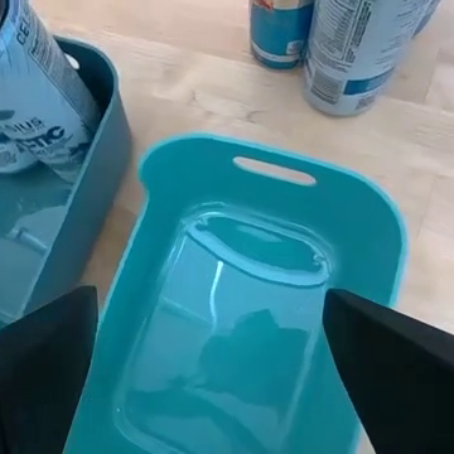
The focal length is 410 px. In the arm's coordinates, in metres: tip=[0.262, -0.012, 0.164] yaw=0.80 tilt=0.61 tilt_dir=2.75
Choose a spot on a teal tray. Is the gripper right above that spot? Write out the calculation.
Teal tray: at (255, 303)
Going straight down, the gripper lands at: (254, 308)
Gap right in the picture ≈ 0.001 m
Gap up in the picture ≈ 0.004 m
Picture right, in the arm's axes = (cos(yaw), sin(yaw)) = (cos(0.80), sin(0.80)) = (0.697, 0.717)
Picture up, in the arm's axes = (-sin(yaw), cos(yaw)) = (-0.717, 0.697)
Move = gap right × picture right + gap up × picture up = 0.001 × (0.697, 0.717) + 0.004 × (-0.717, 0.697) = (-0.002, 0.004) m
Target = tip + move = (0.262, -0.012) + (-0.002, 0.004) = (0.260, -0.008) m
Length of the move = √((-0.002)² + 0.004²) = 0.004 m
Lined up (within 0.02 m)? 0.004 < 0.02, so yes
